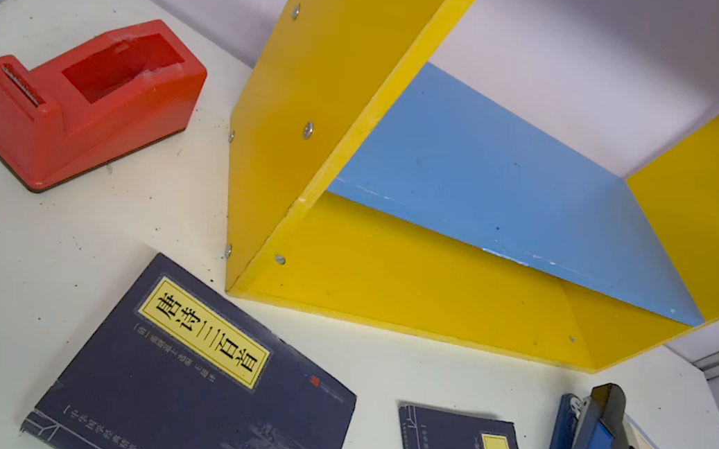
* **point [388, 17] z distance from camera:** 10 inches
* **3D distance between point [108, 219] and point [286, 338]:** 6 inches
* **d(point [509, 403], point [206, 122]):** 17 inches
